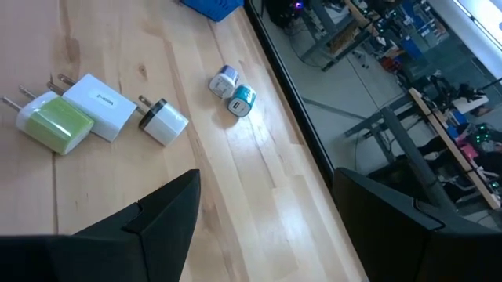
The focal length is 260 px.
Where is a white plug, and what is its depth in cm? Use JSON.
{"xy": [165, 122], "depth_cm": 23.2}
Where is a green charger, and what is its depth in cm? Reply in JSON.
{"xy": [52, 121], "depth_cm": 17.0}
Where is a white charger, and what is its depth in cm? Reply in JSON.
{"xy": [91, 96], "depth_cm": 20.1}
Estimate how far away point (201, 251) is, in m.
0.22
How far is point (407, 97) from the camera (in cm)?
262.7
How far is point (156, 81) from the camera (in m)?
0.29
